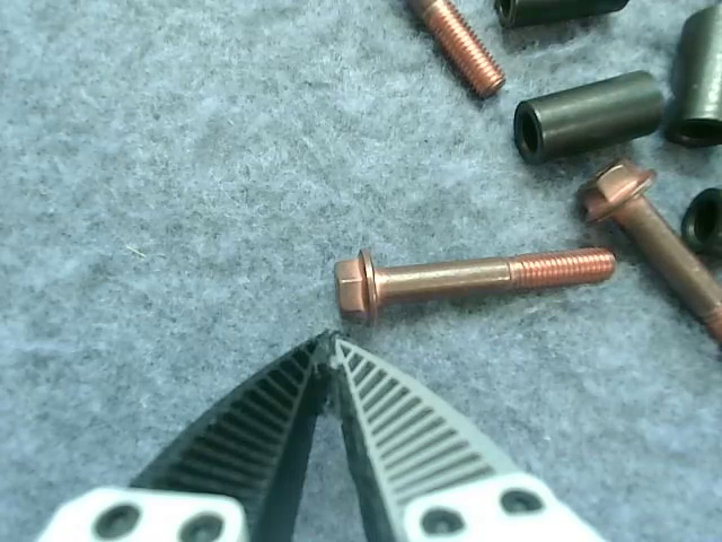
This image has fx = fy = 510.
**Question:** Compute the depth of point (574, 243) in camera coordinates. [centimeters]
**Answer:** Maybe 14.3 cm.

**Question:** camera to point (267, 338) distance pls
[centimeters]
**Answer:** It's roughly 14.0 cm from the lens.

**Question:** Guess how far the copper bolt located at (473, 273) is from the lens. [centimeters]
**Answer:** 13.3 cm, roughly.

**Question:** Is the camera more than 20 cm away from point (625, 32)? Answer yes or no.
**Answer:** No

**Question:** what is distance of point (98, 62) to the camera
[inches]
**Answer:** Point (98, 62) sits about 5.9 in away.

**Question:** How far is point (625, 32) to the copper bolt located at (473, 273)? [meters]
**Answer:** Around 0.087 m.

